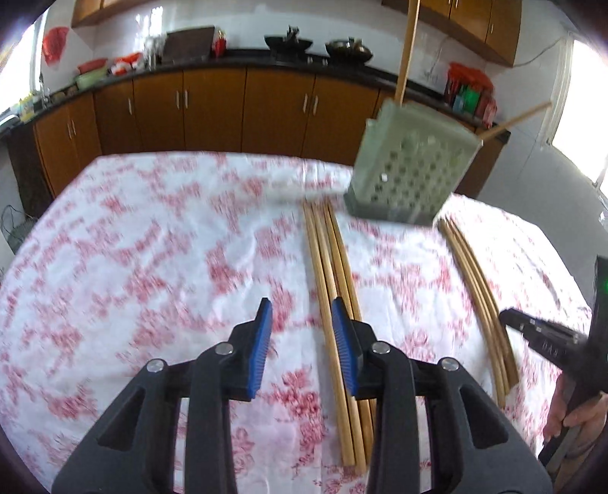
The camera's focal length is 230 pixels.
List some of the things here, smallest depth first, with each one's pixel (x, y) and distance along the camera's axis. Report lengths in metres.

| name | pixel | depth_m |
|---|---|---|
| wooden chopstick | [345, 439] | 0.110 |
| wooden chopstick | [356, 430] | 0.114 |
| green plastic basket | [410, 160] | 0.214 |
| wooden chopstick | [339, 259] | 0.216 |
| green plastic container | [471, 95] | 1.230 |

